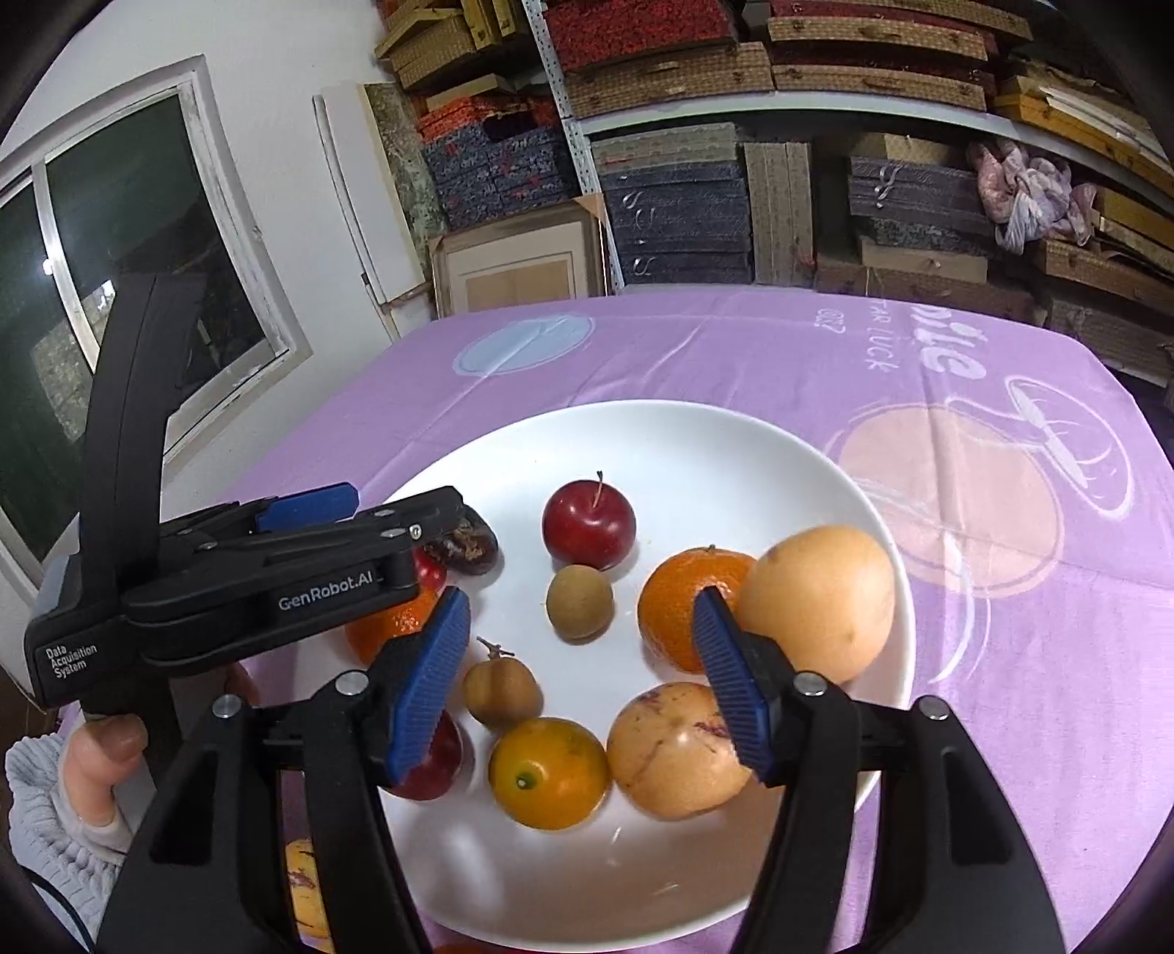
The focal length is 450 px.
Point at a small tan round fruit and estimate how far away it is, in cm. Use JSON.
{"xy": [580, 604], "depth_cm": 17.1}
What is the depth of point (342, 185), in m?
1.06
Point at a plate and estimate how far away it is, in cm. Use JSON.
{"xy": [703, 475], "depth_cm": 22.6}
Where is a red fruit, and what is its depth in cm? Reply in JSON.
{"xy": [588, 521], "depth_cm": 18.4}
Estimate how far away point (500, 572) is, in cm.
22.2
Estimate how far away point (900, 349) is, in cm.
30.0
